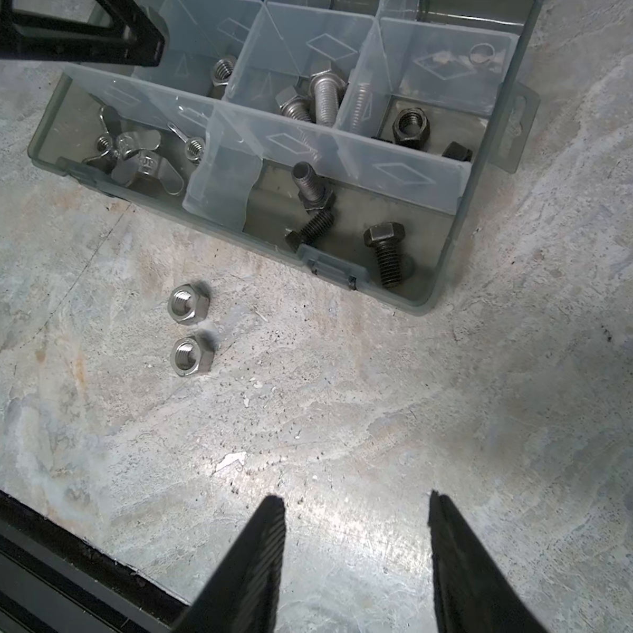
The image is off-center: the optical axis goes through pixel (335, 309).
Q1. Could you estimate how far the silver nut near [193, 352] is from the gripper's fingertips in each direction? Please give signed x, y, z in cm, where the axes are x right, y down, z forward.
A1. [-10.7, -2.4, 14.8]

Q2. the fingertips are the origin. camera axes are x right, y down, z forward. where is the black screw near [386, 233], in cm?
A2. [2.1, -9.1, 10.9]

